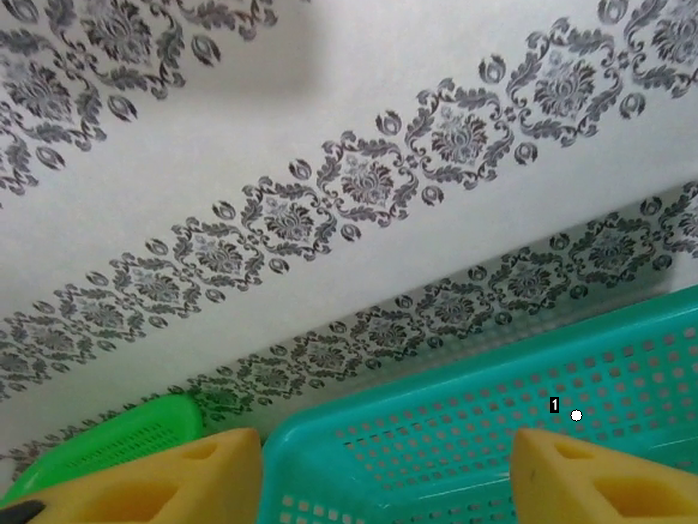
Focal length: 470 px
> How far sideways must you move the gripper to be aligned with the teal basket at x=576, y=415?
Right 11.9 cm
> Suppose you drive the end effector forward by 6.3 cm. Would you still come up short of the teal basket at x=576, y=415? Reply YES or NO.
YES
